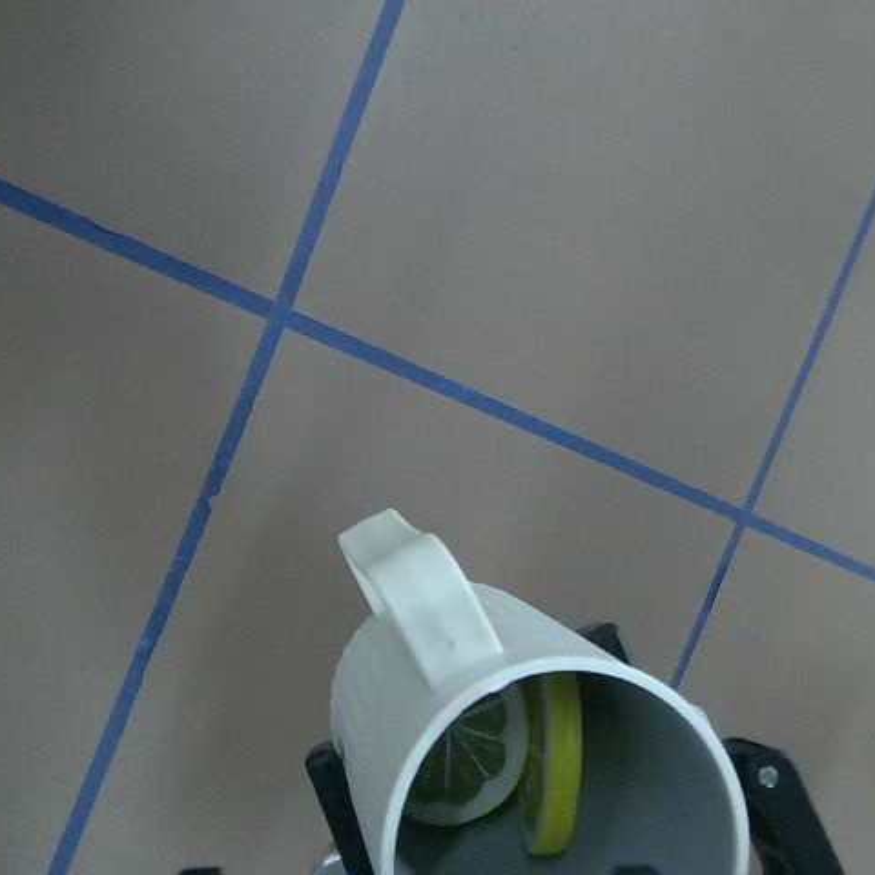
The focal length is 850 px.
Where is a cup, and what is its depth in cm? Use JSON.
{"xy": [449, 638], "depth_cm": 18.2}
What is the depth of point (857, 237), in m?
0.616
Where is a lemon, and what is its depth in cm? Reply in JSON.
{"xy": [469, 773], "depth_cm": 22.9}
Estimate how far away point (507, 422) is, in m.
0.516
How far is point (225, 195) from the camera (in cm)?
41.6
